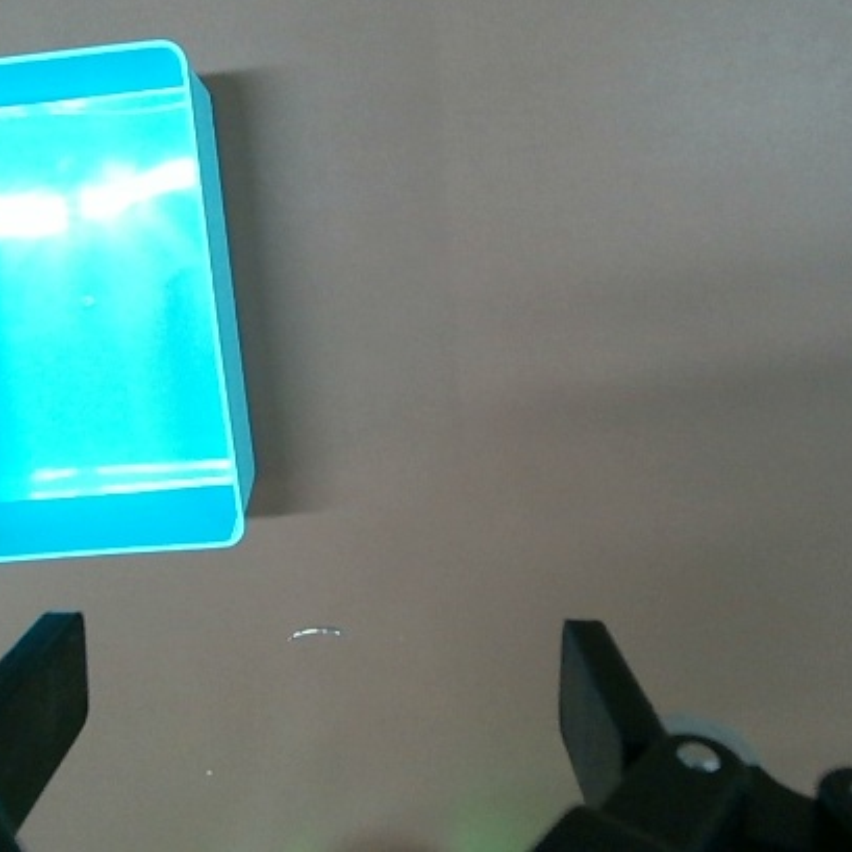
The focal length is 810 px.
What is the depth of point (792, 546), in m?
0.625
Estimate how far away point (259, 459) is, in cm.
62.5
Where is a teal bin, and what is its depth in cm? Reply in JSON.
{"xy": [23, 211], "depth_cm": 59.6}
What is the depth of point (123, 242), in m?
0.598
